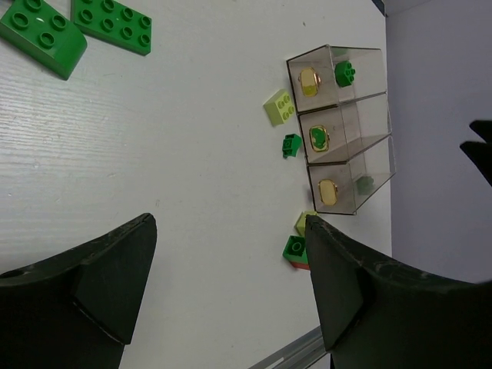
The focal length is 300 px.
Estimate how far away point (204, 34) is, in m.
0.323
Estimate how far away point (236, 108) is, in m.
0.357
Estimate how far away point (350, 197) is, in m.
0.433
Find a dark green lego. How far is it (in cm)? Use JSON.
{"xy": [31, 24], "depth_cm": 19.5}
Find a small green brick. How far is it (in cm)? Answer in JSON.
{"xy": [279, 108], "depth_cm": 38.7}
